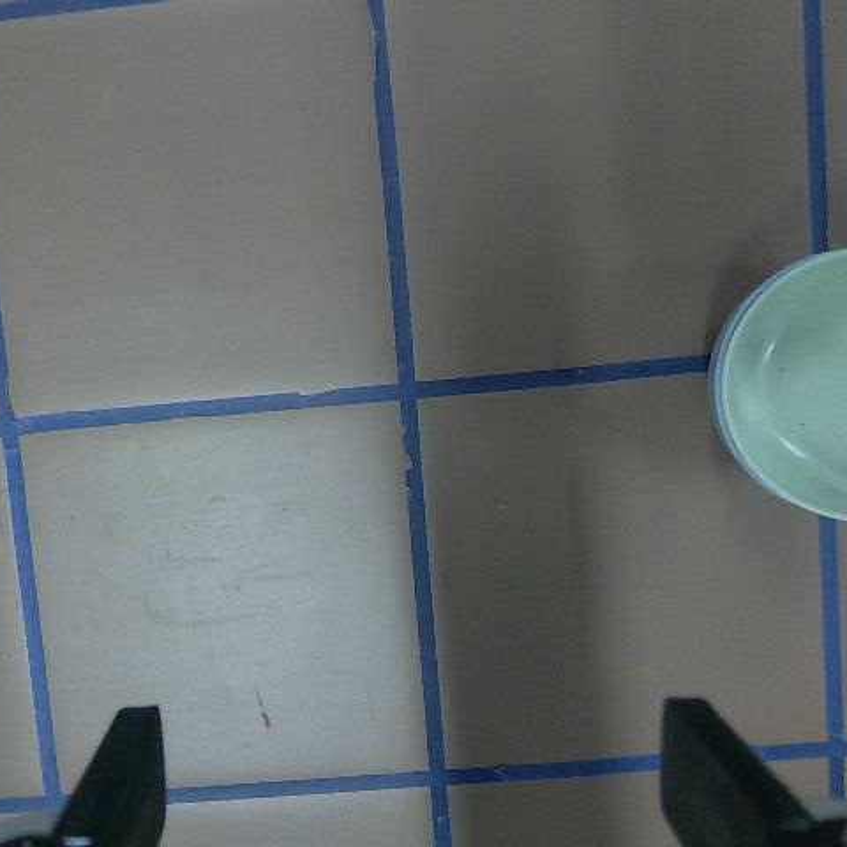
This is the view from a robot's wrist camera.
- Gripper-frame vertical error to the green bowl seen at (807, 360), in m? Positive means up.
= 0.060
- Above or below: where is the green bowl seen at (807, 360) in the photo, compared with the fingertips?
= above
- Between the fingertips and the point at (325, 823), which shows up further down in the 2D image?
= the point at (325, 823)
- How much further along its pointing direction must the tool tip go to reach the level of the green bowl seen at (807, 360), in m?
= 0.313
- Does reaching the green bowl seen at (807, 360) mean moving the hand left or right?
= right
